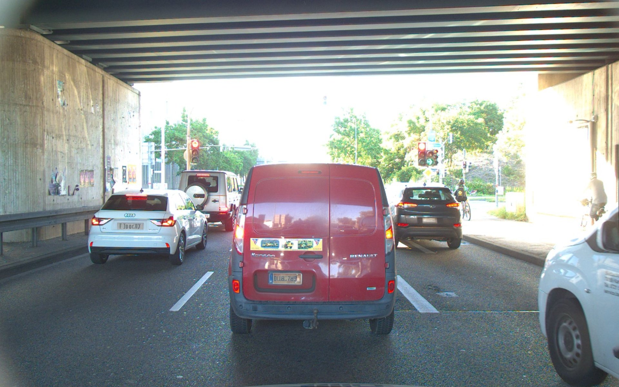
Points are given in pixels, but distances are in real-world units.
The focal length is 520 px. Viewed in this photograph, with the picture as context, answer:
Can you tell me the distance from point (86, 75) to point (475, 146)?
63538 mm

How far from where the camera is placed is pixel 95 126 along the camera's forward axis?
15.7 meters

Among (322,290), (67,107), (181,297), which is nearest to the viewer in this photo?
(322,290)

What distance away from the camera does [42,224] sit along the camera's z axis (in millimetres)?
10707

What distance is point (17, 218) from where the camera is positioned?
32.1 ft

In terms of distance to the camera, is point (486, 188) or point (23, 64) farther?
point (486, 188)

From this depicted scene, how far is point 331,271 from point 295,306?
1.54 feet

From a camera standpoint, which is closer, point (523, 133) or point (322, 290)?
point (322, 290)

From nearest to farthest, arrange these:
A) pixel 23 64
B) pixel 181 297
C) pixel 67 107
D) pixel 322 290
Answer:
pixel 322 290, pixel 181 297, pixel 23 64, pixel 67 107

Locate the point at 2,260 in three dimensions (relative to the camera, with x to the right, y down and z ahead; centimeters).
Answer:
(-564, 120, 941)

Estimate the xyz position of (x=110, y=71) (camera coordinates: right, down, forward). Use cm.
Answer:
(-695, -386, 1773)

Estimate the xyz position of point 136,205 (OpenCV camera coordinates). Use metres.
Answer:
(-3.33, 0.28, 9.75)

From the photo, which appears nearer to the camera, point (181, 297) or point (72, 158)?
point (181, 297)

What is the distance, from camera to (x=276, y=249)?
505 centimetres

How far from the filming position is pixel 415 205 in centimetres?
1274

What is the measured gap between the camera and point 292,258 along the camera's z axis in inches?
199

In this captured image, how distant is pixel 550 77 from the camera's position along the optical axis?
62.4 ft

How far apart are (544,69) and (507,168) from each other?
51.9m

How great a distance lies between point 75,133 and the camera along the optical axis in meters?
14.3

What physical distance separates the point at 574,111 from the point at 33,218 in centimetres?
1546

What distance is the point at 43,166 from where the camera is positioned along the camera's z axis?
12486mm

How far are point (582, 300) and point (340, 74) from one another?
1546 cm

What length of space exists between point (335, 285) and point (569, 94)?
1476 cm
